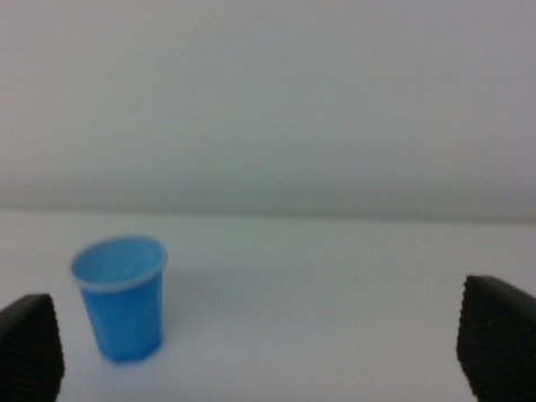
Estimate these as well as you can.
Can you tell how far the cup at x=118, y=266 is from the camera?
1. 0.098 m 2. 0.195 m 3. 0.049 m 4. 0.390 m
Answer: 4. 0.390 m
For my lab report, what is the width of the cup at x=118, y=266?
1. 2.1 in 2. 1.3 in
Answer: 1. 2.1 in
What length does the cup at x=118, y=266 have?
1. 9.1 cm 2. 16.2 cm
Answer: 1. 9.1 cm
